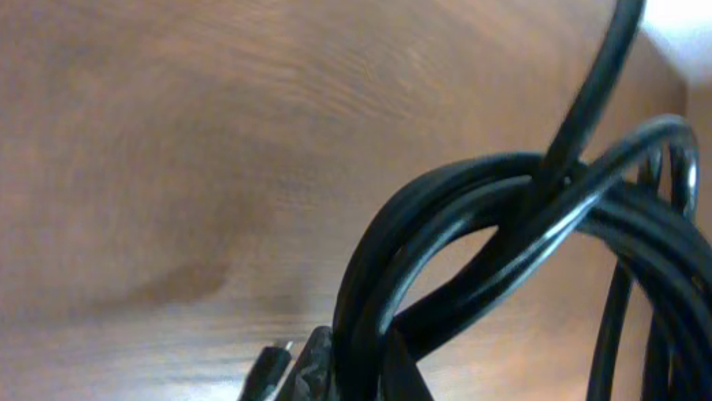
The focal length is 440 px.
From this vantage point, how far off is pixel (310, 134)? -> Approximately 10.7 in.
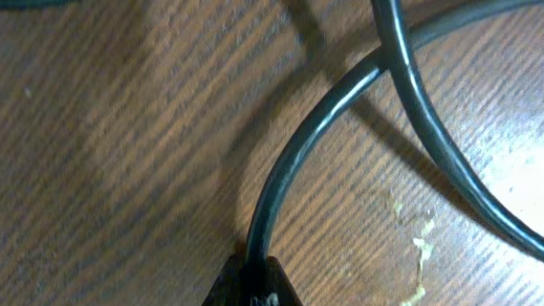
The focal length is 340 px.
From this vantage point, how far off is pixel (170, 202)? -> Approximately 3.9 in.
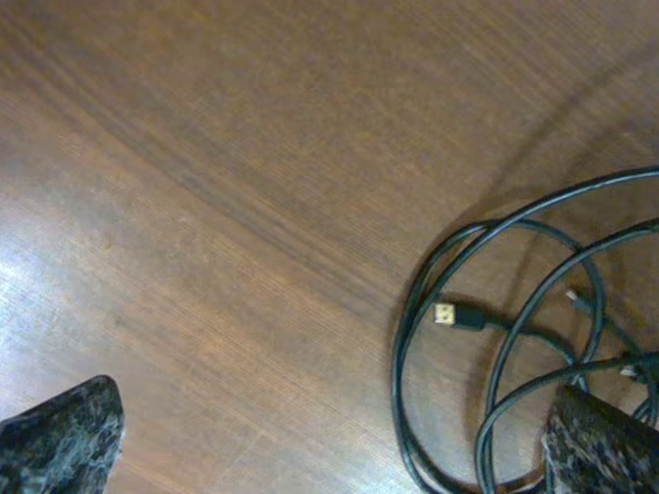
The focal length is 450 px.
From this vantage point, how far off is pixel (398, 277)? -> Approximately 11.2 in.
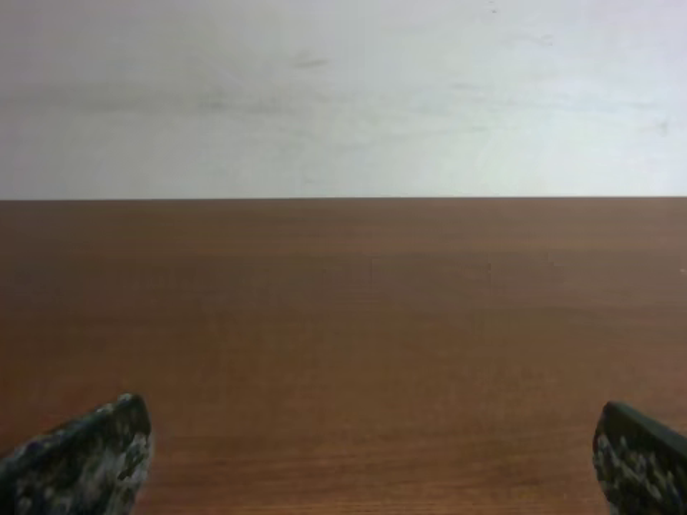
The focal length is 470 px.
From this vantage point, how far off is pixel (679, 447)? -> Approximately 2.7 in.
